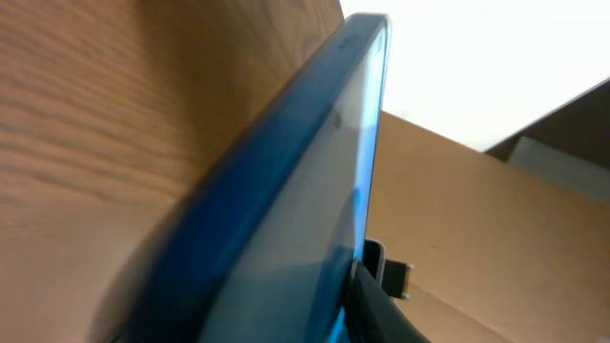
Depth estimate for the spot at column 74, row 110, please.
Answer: 0.206 m
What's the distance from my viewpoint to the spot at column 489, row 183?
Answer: 0.817 m
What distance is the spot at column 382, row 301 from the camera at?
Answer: 0.072 m
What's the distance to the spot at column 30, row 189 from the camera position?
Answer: 0.204 m
